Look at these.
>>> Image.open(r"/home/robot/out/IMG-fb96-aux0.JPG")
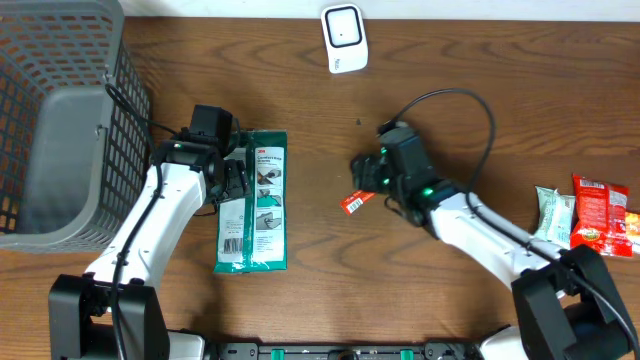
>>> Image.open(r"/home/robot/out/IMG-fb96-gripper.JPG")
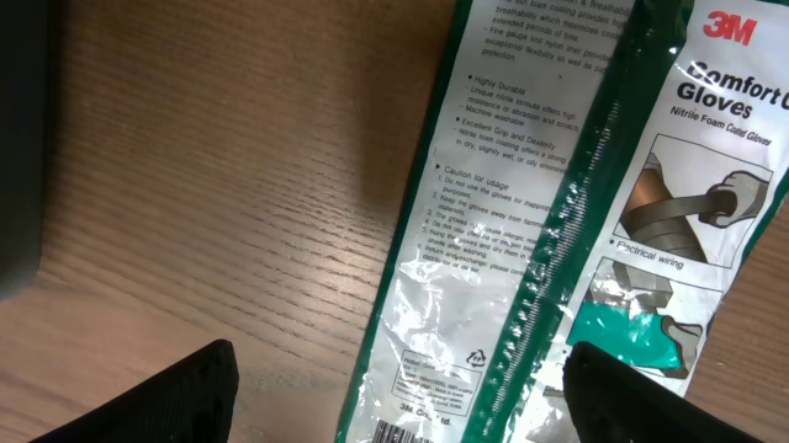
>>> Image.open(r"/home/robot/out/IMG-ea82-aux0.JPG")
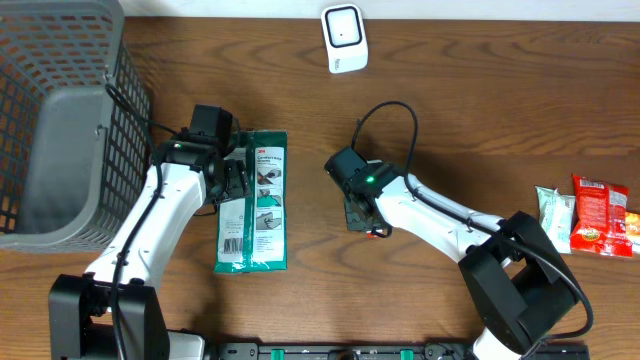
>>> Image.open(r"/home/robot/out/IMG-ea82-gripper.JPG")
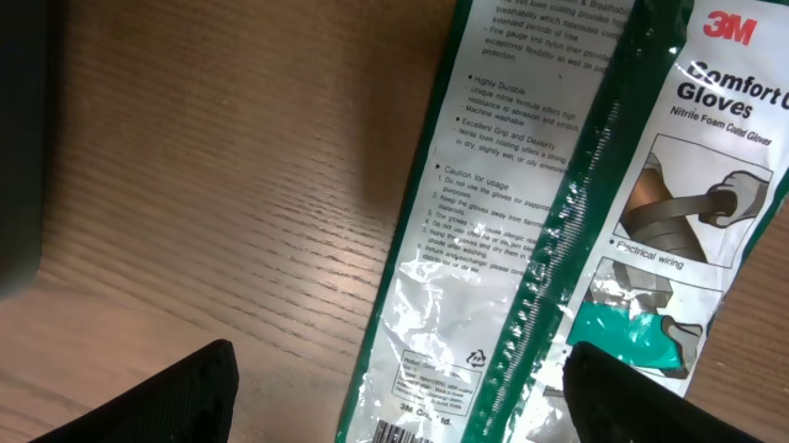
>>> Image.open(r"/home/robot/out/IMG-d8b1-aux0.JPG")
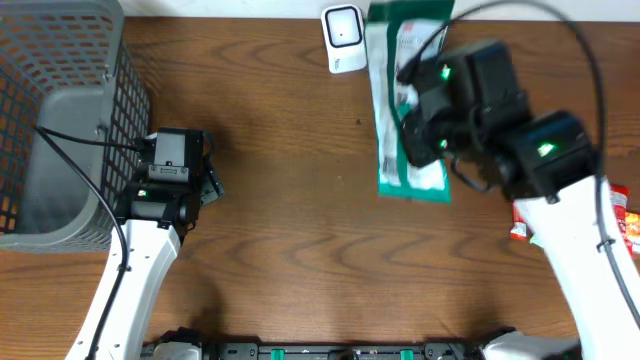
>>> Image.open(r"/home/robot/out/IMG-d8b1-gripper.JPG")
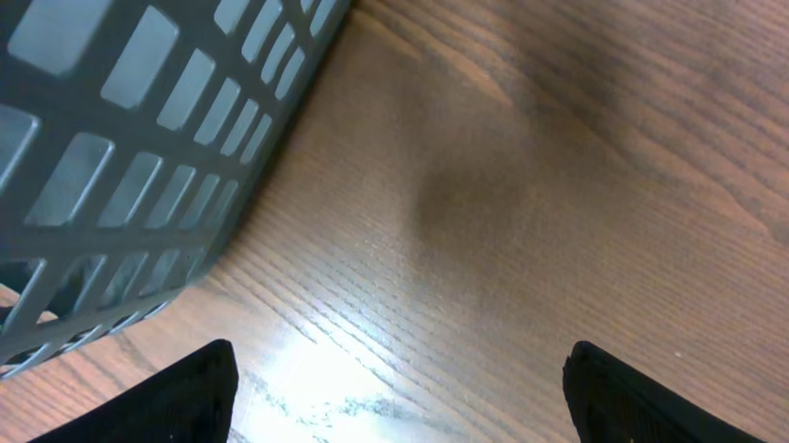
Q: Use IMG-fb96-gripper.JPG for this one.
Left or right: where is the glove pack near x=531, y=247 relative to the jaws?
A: Right.
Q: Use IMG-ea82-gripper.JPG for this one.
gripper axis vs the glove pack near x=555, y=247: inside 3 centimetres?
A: No.
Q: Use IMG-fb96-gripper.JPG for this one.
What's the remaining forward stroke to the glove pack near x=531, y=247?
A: About 6.2 centimetres.
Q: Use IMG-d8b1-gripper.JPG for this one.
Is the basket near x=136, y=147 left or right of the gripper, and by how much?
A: Left: 7.6 centimetres.
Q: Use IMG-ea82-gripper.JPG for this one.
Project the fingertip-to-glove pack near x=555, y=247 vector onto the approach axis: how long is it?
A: About 6.1 centimetres.
